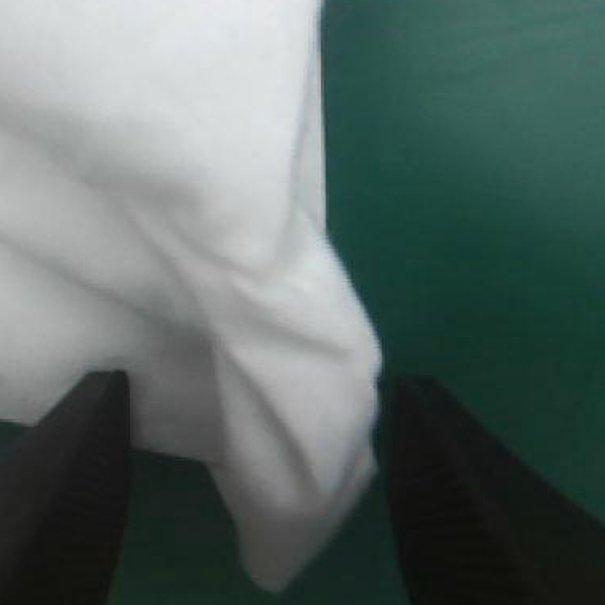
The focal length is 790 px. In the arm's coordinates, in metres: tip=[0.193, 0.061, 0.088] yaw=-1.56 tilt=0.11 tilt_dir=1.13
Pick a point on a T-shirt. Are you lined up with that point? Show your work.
T-shirt: pixel (292, 485)
Spot straight below the gripper: (259, 431)
Error right in the picture: about 0.006 m
Error up in the picture: about -0.002 m
Picture right, in the arm's axes = (cos(yaw), sin(yaw)) = (cos(-1.56), sin(-1.56)) = (0.011, -1.000)
Picture up, in the arm's axes = (-sin(yaw), cos(yaw)) = (1.000, 0.011)
Move = error right * picture right + error up * picture up = 0.006 * (0.011, -1.000) + (-0.002) * (1.000, 0.011) = (-0.002, -0.006) m
Target = tip + move = (0.193, 0.061) + (-0.002, -0.006) = (0.191, 0.055) m
Distance to move = sqrt((-0.002)^2 + (-0.006)^2) = 0.006 m
Lined up (within 0.02 m)? 0.006 < 0.02, so yes
